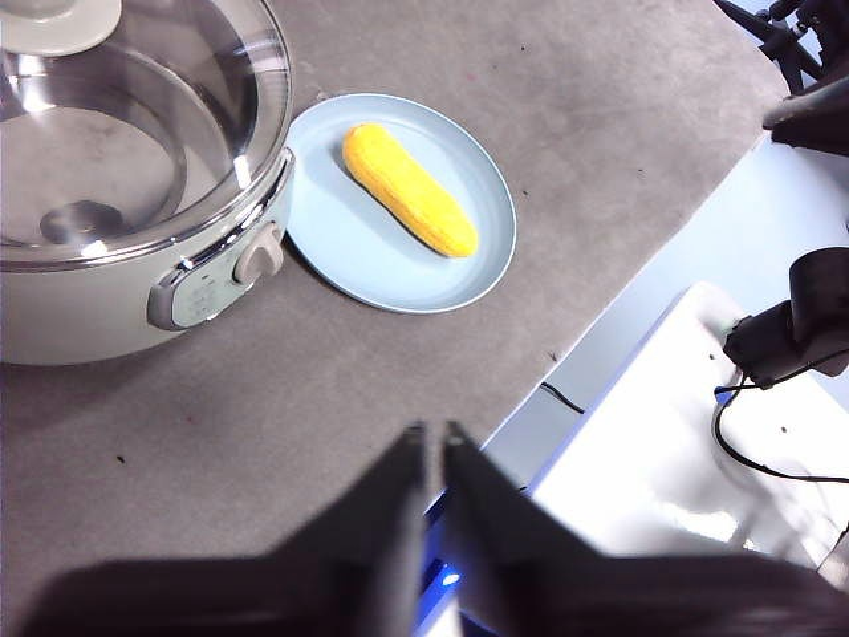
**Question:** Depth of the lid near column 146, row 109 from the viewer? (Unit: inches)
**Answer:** 16 inches

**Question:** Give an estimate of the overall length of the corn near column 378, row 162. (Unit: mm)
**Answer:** 136 millimetres

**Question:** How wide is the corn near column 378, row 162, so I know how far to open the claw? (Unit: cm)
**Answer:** 4 centimetres

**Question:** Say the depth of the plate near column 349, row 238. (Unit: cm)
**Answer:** 46 centimetres

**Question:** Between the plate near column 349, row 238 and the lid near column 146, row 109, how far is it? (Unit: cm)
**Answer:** 16 centimetres

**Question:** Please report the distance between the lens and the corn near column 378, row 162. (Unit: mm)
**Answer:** 470 millimetres

